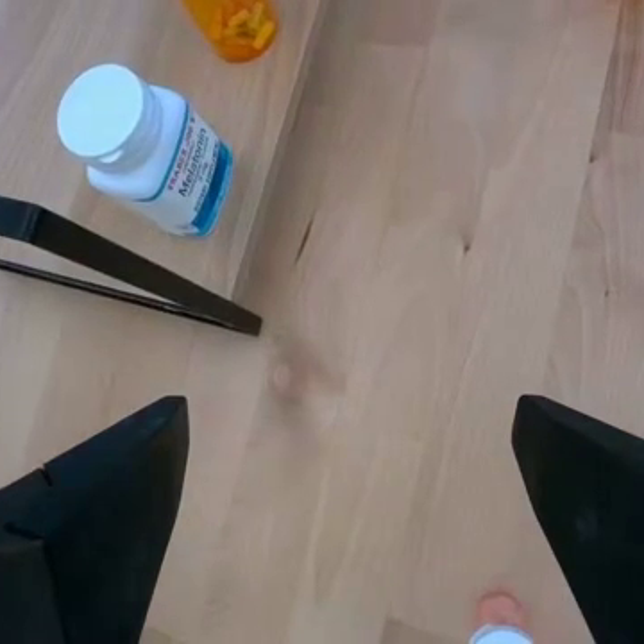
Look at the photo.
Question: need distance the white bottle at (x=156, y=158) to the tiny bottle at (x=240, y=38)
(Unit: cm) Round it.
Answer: roughly 10 centimeters

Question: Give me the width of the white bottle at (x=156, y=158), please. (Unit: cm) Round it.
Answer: roughly 5 centimeters

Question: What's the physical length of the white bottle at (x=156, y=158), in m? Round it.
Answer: roughly 0.09 meters

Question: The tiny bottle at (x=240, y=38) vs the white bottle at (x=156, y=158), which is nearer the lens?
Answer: the white bottle

